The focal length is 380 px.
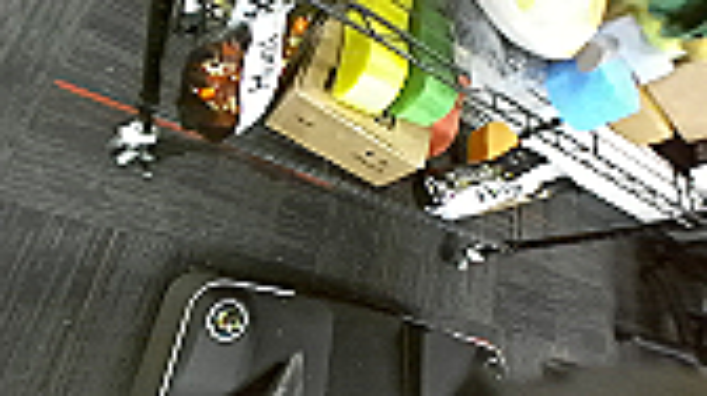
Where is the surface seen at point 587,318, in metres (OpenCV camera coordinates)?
(0.914, 0.420, 1.439)

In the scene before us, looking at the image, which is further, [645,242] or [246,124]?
[645,242]

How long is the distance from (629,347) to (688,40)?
64.69 inches

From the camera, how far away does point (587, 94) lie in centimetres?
44.1

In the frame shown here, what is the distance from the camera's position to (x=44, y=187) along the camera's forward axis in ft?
2.232

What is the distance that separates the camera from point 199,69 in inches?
17.99

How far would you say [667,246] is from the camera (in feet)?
5.911

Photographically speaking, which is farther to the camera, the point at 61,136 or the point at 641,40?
the point at 61,136

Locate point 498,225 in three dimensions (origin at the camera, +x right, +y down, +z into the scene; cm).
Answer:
(50.4, 5.7, 126.8)

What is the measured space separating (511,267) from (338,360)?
34.01 inches

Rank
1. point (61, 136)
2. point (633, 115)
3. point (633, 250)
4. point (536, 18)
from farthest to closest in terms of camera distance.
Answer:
point (633, 250) → point (61, 136) → point (633, 115) → point (536, 18)

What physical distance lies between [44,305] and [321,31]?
665 mm

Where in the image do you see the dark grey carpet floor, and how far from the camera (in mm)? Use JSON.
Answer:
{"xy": [94, 233], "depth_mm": 706}

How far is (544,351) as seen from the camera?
128.7cm

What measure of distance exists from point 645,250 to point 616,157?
1.560 metres

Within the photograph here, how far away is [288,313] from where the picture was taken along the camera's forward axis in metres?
0.586

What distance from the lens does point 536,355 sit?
1264 mm

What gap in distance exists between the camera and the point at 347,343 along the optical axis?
2.174 feet
